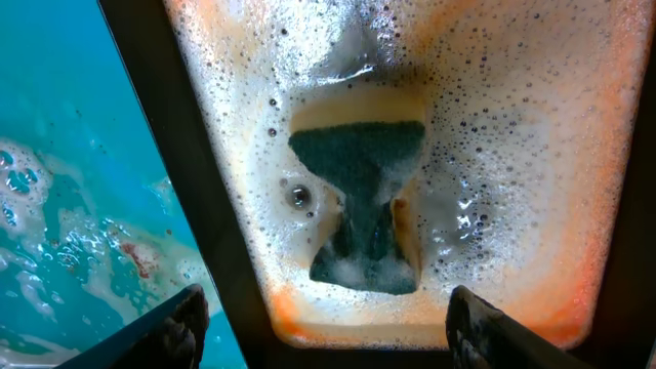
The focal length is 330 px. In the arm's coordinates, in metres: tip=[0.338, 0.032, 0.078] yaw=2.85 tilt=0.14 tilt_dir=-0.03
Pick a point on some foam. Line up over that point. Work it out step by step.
Foam: at (513, 123)
Going straight down, the gripper lands at: (341, 214)
Error right in the image ≈ 0.065 m
Error up in the image ≈ 0.036 m
Image right, in the arm's axes = (cos(yaw), sin(yaw)) = (cos(2.85), sin(2.85)) = (-0.958, 0.287)
Image up, in the arm's axes = (-sin(yaw), cos(yaw)) = (-0.287, -0.958)
Move = error right × image right + error up × image up = 0.065 × (-0.958, 0.287) + 0.036 × (-0.287, -0.958) = (-0.073, -0.016) m
New position = tip + move = (0.338, 0.032) + (-0.073, -0.016) = (0.265, 0.016) m
Length of the move = √((-0.073)² + (-0.016)²) = 0.075 m
Lined up to begin with (within 0.02 m)? 0.075 ≥ 0.02, so no
